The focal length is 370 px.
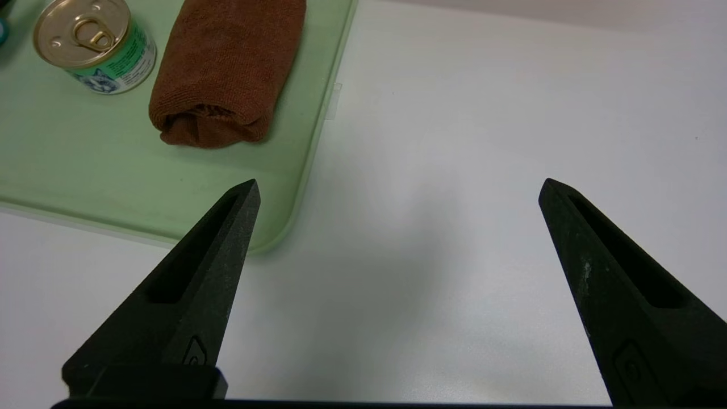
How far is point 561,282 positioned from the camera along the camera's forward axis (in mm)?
222

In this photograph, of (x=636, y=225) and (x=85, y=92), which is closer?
(x=636, y=225)

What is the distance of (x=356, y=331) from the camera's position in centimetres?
21.9

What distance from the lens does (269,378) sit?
21.3cm

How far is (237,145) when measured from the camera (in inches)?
10.10

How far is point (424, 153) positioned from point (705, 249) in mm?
182

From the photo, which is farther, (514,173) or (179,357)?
(514,173)

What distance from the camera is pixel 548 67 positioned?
0.27 meters

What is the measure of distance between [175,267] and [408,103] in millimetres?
215

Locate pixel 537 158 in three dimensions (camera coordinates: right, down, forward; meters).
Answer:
(0.115, -0.033, 0.247)

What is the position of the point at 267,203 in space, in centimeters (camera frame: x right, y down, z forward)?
(-6.5, -0.2, 24.3)

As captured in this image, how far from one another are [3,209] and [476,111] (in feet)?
1.09

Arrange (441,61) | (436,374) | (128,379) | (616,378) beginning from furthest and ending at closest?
1. (441,61)
2. (436,374)
3. (616,378)
4. (128,379)

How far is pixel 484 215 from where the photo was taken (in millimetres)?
237

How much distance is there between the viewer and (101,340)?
0.06 meters

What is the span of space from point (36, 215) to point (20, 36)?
158mm

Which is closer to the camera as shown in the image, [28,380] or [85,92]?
[28,380]

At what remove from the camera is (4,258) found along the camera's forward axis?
240mm

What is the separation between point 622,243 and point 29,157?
13.78 inches

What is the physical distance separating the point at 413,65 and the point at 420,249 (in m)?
0.14

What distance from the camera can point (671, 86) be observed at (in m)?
0.26

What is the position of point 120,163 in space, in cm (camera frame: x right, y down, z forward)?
(-17.2, -3.1, 25.6)

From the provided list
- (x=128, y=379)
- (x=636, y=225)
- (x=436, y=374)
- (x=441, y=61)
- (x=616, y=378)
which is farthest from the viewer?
(x=441, y=61)
